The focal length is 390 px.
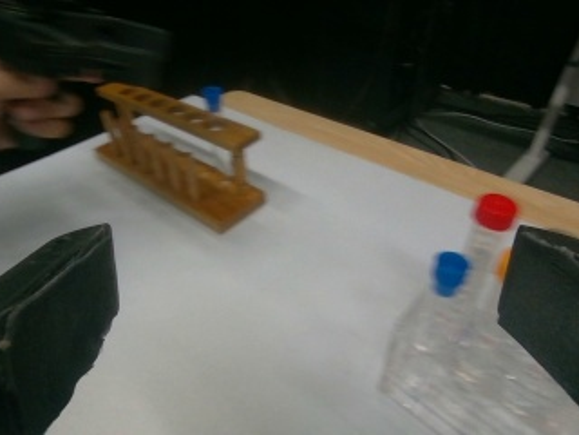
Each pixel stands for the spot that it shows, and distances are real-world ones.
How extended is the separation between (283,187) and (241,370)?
22.4 cm

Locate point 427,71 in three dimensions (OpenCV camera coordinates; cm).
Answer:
(56.8, -60.1, 164.9)

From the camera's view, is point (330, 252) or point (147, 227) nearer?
point (330, 252)

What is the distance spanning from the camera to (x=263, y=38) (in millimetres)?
1603

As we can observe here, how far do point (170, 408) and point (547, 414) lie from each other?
0.211 metres

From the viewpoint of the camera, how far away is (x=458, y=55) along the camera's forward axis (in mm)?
2048

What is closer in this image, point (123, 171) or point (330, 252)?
point (330, 252)

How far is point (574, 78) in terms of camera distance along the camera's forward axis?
1403mm

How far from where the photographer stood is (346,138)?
57.2cm

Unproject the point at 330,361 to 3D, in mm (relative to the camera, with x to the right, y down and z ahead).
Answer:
(28, 102, 281)

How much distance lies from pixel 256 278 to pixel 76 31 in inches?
9.49

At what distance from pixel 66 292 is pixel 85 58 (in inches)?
9.26

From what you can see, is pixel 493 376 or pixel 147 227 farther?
pixel 147 227

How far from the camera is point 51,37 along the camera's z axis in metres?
0.245

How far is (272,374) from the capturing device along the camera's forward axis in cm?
27.4

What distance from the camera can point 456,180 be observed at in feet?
1.598

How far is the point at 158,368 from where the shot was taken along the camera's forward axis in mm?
276
